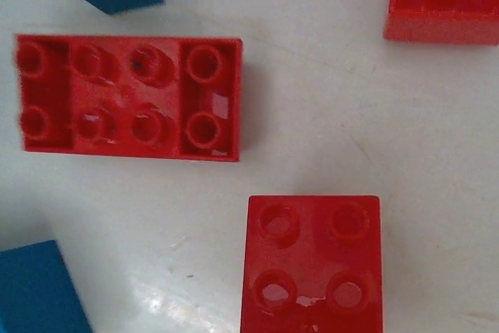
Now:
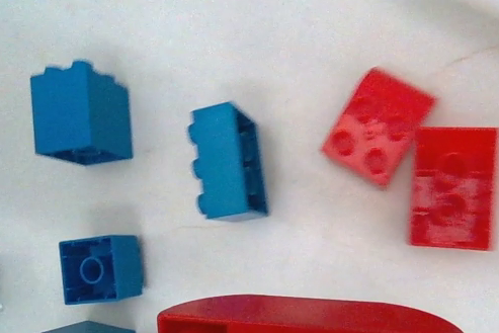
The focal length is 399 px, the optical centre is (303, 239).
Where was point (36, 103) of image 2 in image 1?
out of view
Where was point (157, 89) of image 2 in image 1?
out of view
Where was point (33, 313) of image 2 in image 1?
out of view
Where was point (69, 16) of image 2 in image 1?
out of view
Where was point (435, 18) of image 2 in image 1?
out of view
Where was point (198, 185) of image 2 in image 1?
out of view
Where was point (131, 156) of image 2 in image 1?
out of view
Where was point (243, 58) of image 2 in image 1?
out of view
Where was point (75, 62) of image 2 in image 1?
out of view
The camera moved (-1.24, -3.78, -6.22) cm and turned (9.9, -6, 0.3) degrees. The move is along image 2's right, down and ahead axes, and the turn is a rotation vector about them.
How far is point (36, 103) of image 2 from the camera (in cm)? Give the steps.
Match in image 1: out of view, so can't triangulate
Depth ≈ 18.9 cm
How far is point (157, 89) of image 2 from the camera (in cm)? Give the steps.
Match in image 1: out of view, so can't triangulate
Depth ≈ 20.9 cm
